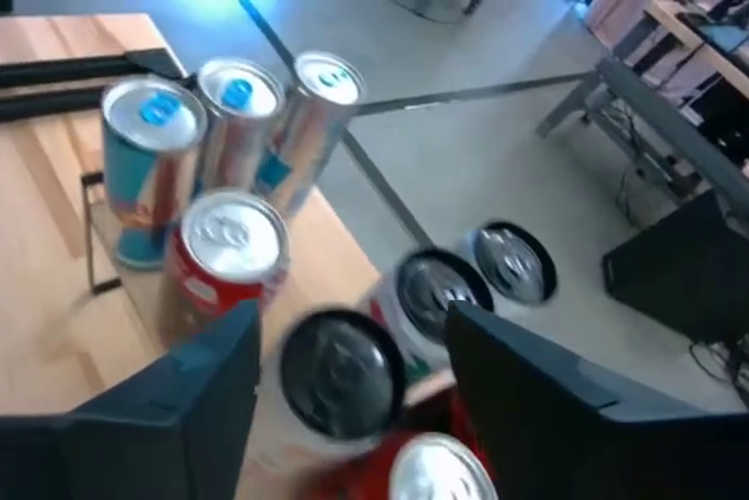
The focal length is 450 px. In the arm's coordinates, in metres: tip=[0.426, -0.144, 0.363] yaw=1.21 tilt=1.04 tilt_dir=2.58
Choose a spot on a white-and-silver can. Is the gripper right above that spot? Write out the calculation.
White-and-silver can: pixel (237, 89)
Spot straight below the gripper: (289, 410)
Gap right in the image ≈ -0.040 m
Gap up in the image ≈ 0.190 m
Image right, in the arm's axes = (cos(yaw), sin(yaw)) = (cos(1.21), sin(1.21)) = (0.353, 0.936)
Image up, in the arm's axes = (-sin(yaw), cos(yaw)) = (-0.936, 0.353)
Move = gap right * image right + gap up * image up = -0.040 * (0.353, 0.936) + 0.190 * (-0.936, 0.353) = (-0.192, 0.030) m
Target = tip + move = (0.426, -0.144) + (-0.192, 0.030) = (0.234, -0.114) m
Distance to move = sqrt((-0.192)^2 + 0.030^2) = 0.194 m
Lined up (within 0.02 m)? 0.194 >= 0.02, so no
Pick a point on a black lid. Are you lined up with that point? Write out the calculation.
Black lid: pixel (343, 381)
Spot straight below the gripper: (289, 410)
Gap right in the image ≈ 0.020 m
Gap up in the image ≈ 0.013 m
Image right, in the arm's axes = (cos(yaw), sin(yaw)) = (cos(1.21), sin(1.21)) = (0.353, 0.936)
Image up, in the arm's axes = (-sin(yaw), cos(yaw)) = (-0.936, 0.353)
Move = gap right * image right + gap up * image up = 0.020 * (0.353, 0.936) + 0.013 * (-0.936, 0.353) = (-0.005, 0.023) m
Target = tip + move = (0.426, -0.144) + (-0.005, 0.023) = (0.421, -0.121) m
Distance to move = sqrt((-0.005)^2 + 0.023^2) = 0.024 m
Lined up (within 0.02 m)? 0.024 >= 0.02, so no
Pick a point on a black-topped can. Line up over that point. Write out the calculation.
Black-topped can: pixel (434, 278)
Spot straight below the gripper: (289, 410)
Gap right in the image ≈ 0.069 m
Gap up in the image ≈ 0.070 m
Image right, in the arm's axes = (cos(yaw), sin(yaw)) = (cos(1.21), sin(1.21)) = (0.353, 0.936)
Image up, in the arm's axes = (-sin(yaw), cos(yaw)) = (-0.936, 0.353)
Move = gap right * image right + gap up * image up = 0.069 * (0.353, 0.936) + 0.070 * (-0.936, 0.353) = (-0.041, 0.089) m
Target = tip + move = (0.426, -0.144) + (-0.041, 0.089) = (0.385, -0.055) m
Distance to move = sqrt((-0.041)^2 + 0.089^2) = 0.098 m
Lined up to begin with (within 0.02 m)? 0.098 >= 0.02, so no
